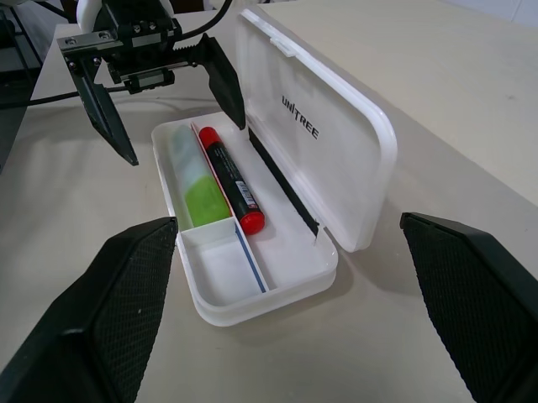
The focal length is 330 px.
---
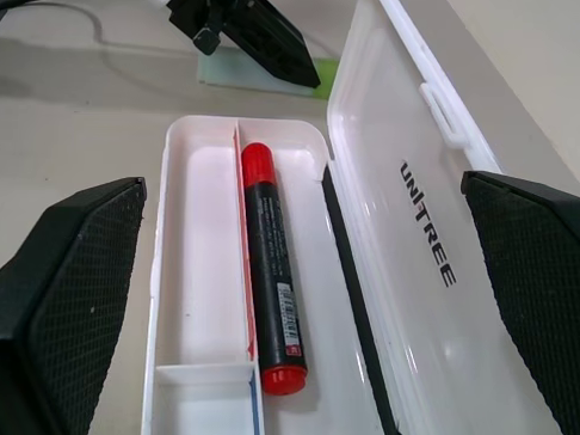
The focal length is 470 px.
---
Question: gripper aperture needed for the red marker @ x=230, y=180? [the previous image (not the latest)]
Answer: 1.6 cm

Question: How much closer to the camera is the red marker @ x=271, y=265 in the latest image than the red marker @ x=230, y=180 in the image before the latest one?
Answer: 4.2 cm

